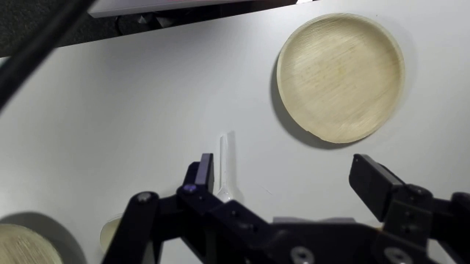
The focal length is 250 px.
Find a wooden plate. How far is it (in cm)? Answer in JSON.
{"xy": [342, 65], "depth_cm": 50.6}
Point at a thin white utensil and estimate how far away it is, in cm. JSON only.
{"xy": [227, 138], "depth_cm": 51.1}
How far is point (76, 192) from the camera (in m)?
0.51
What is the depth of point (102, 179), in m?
0.51
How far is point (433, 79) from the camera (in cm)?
51.4
